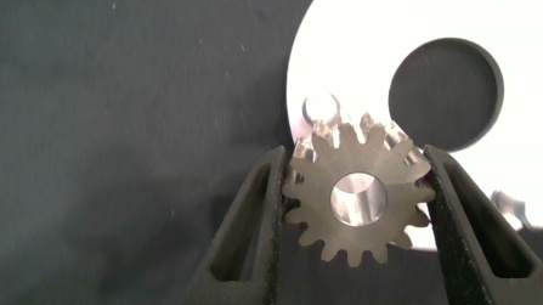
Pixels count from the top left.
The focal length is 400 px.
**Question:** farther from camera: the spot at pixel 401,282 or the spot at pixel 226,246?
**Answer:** spot at pixel 401,282

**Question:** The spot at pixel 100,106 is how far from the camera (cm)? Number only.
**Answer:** 19.2

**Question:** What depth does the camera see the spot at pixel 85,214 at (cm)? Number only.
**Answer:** 20.0

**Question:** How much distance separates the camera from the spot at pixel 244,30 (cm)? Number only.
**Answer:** 17.8

